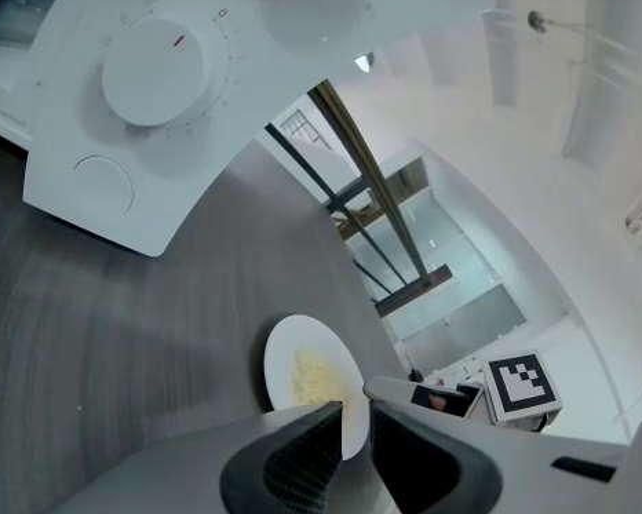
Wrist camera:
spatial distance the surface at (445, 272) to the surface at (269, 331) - 2.4 m.
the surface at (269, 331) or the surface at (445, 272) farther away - The surface at (445, 272).
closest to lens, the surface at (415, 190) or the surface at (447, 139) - The surface at (447, 139).
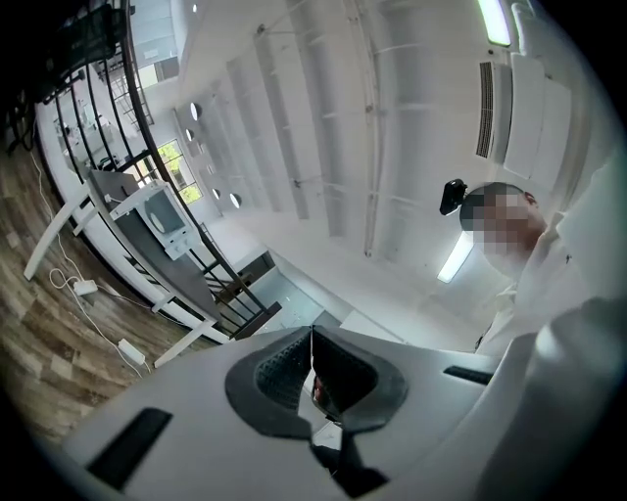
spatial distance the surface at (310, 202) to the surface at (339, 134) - 2.2 m.
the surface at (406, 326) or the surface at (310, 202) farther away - The surface at (310, 202).
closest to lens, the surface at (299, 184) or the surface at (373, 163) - The surface at (373, 163).
